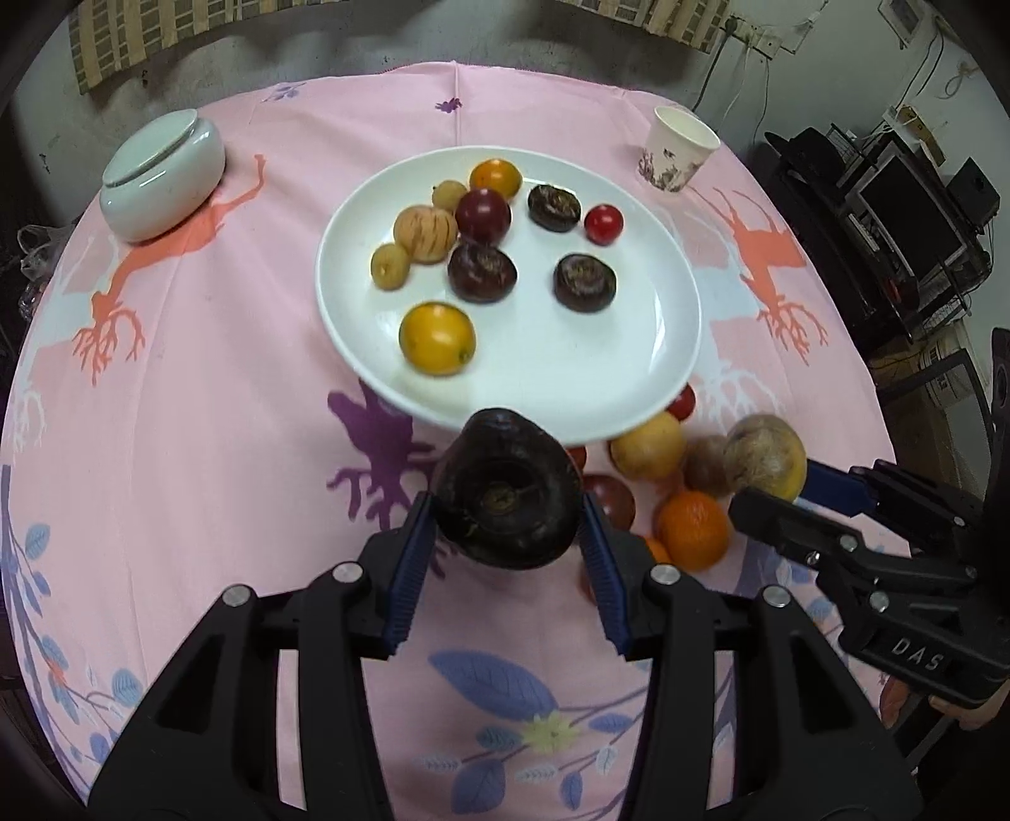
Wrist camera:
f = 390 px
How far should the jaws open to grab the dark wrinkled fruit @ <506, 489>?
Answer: Around 4.6 centimeters.
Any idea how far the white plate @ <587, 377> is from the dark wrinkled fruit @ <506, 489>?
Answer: Around 14.1 centimeters.
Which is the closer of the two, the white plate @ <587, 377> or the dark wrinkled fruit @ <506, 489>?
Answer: The dark wrinkled fruit.
